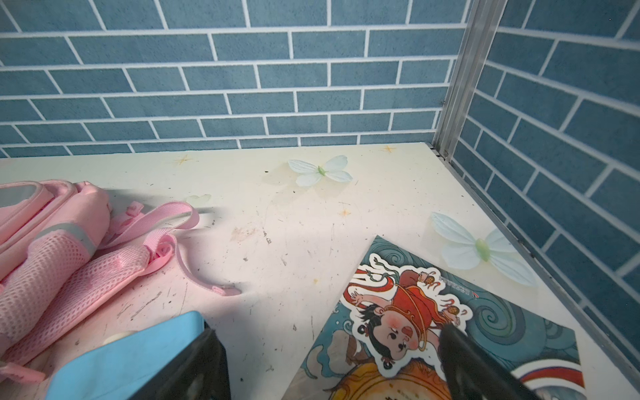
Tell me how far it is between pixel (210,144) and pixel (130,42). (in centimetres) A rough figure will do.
about 18 cm

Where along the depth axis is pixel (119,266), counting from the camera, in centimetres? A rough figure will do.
about 22 cm

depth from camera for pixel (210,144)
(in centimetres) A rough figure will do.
about 47 cm

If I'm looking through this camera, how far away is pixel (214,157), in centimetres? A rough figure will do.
about 41 cm

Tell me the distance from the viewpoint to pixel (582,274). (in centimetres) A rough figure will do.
about 25 cm

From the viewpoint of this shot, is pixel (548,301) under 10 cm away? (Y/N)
N

